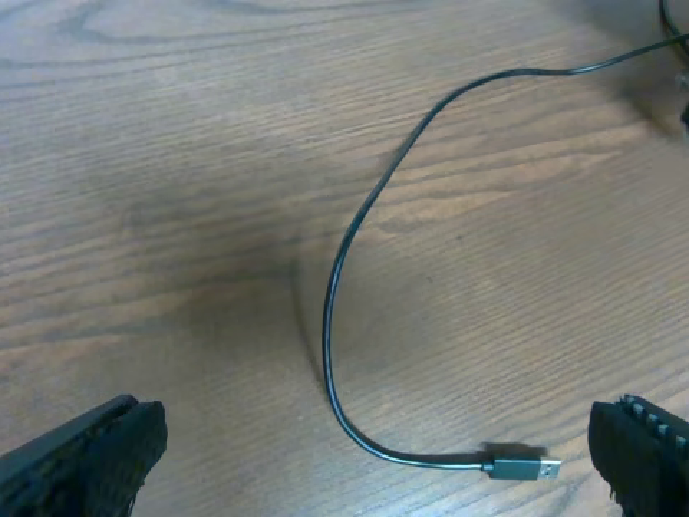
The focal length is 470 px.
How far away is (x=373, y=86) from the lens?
365 millimetres

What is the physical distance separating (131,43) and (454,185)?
0.269 meters

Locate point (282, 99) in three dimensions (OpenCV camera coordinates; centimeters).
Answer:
(-4.6, -11.9, 35.5)

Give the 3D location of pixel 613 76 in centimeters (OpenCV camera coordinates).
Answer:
(23.5, -15.9, 38.8)

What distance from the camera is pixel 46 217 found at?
0.307m

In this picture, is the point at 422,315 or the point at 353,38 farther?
the point at 353,38

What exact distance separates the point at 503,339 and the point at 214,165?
0.225m

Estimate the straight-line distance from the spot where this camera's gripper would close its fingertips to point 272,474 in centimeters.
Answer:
18.4

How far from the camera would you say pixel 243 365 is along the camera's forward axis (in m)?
0.276

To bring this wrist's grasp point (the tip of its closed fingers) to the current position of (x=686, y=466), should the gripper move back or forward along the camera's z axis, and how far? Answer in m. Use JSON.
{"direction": "back", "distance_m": 0.029}

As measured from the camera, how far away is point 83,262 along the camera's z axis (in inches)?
11.65

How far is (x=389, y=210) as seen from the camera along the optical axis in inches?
12.68

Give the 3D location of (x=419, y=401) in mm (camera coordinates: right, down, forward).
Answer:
(45, 84, 272)

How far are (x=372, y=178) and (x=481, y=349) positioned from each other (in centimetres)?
13.9

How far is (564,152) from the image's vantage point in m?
0.351

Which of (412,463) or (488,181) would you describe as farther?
(488,181)

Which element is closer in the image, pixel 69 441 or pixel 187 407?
pixel 69 441

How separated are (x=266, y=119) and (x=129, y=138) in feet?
0.308

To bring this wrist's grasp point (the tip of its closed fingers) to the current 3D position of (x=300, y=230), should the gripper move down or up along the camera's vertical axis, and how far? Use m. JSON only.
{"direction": "up", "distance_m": 0.052}

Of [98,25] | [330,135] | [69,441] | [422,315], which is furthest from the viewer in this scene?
[98,25]

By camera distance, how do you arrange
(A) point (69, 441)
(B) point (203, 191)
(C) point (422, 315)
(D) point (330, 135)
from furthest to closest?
(D) point (330, 135) > (B) point (203, 191) > (C) point (422, 315) > (A) point (69, 441)

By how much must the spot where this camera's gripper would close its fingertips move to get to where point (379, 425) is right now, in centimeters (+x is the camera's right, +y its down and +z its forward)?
(1.4, 6.2, 17.1)

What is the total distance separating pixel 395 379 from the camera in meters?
0.276

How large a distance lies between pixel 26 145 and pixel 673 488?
0.386 metres

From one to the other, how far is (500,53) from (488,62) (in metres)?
0.017

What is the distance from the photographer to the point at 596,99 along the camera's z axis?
0.375 m

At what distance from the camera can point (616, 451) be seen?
84 millimetres
